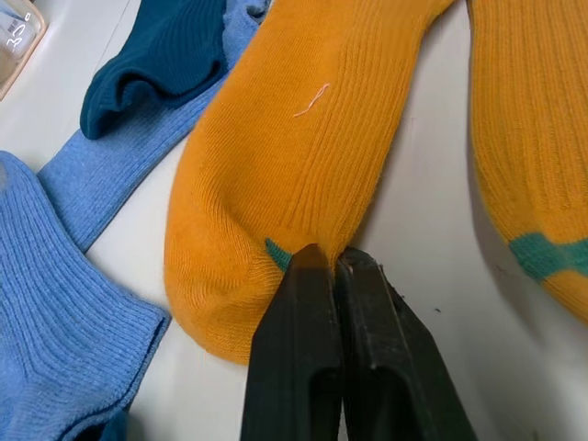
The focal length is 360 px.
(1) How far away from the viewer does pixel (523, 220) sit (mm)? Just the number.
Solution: 80
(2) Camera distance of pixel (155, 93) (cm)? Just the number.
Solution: 15.7
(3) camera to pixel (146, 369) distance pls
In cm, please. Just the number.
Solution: 11.1
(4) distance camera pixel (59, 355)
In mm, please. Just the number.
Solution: 121
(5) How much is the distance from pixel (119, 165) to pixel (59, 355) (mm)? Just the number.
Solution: 81
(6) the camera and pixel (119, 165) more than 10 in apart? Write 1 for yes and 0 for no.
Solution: 0
